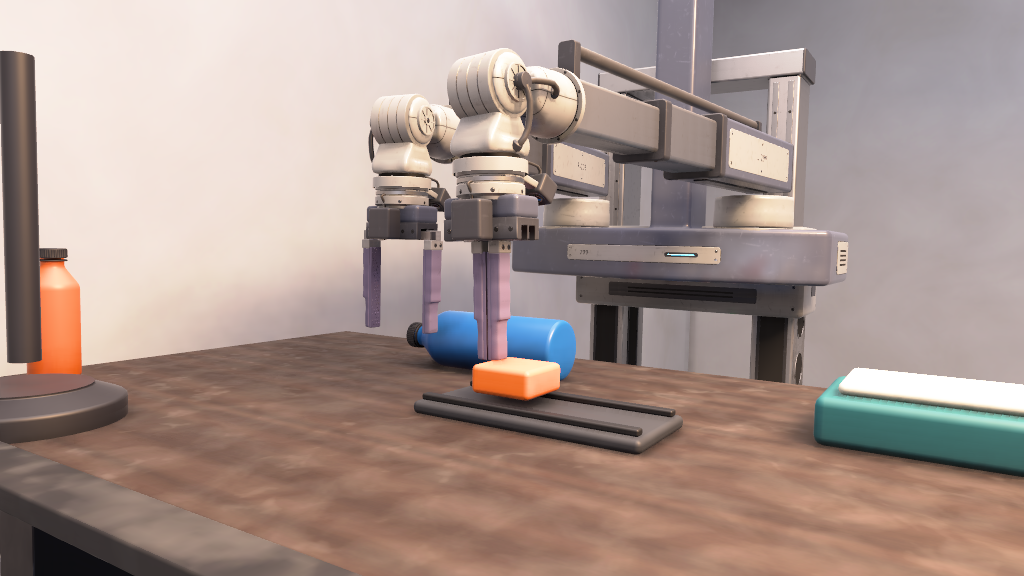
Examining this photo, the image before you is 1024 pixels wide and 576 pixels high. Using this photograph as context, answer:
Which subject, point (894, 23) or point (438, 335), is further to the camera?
point (894, 23)

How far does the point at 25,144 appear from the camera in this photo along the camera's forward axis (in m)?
0.57

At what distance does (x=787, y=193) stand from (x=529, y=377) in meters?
0.93

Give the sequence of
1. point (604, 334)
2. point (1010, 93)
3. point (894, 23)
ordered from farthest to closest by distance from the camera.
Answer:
point (894, 23), point (1010, 93), point (604, 334)

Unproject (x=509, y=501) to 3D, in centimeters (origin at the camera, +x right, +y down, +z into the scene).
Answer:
(-0.2, 13.0, 42.7)

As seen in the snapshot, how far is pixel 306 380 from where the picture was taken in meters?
0.77

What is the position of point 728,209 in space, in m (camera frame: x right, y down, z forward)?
(0.361, -0.131, 1.171)

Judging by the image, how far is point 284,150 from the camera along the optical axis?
131.1 centimetres

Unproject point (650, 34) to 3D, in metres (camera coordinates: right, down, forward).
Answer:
(0.546, -0.999, 2.771)

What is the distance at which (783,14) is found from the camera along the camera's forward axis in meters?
3.08

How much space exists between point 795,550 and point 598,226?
3.300 feet

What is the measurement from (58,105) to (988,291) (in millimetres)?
3050

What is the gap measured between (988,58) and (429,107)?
2765 millimetres

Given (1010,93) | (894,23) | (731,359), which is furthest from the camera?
(731,359)

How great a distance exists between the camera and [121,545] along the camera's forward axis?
32.7cm

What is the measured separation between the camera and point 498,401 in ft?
2.10

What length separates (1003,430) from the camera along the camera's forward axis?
0.49 metres

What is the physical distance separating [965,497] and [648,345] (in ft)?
8.20

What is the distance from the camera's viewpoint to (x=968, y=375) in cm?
277.8

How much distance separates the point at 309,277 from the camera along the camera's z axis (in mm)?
1377

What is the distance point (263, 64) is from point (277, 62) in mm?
32

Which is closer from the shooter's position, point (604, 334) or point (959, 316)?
point (604, 334)

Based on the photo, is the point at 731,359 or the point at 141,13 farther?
the point at 731,359
